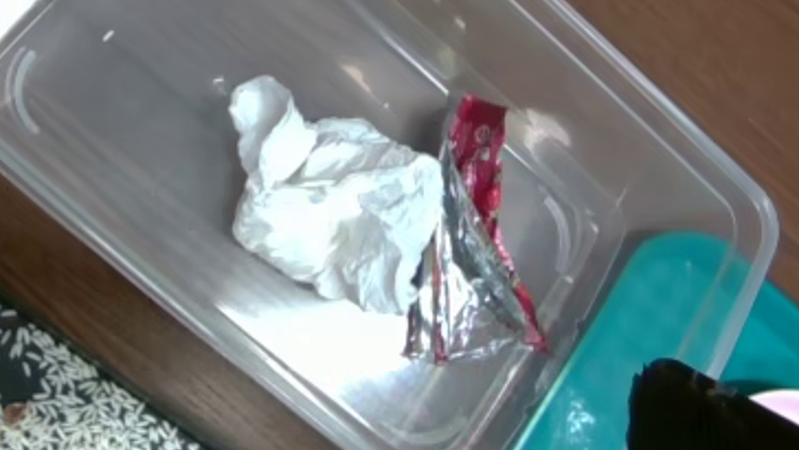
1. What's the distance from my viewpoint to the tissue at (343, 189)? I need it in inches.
12in
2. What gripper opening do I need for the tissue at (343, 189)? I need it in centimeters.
9cm
